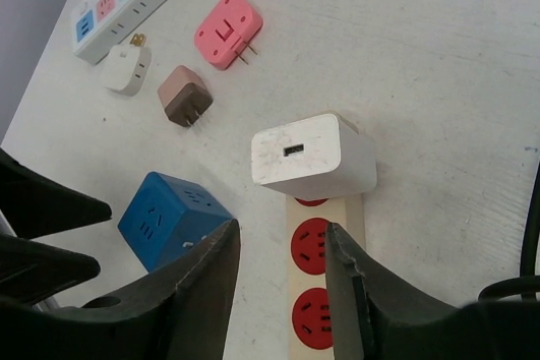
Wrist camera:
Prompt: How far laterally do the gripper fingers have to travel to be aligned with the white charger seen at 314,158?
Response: Right by 14 mm.

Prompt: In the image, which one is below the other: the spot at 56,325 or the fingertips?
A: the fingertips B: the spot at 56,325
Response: B

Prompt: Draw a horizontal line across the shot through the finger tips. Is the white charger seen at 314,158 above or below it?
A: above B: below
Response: A

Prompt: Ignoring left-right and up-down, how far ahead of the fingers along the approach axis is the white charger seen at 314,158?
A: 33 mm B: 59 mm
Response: B

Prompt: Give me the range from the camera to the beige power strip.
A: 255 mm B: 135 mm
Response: A

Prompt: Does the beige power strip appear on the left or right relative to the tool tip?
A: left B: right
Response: B

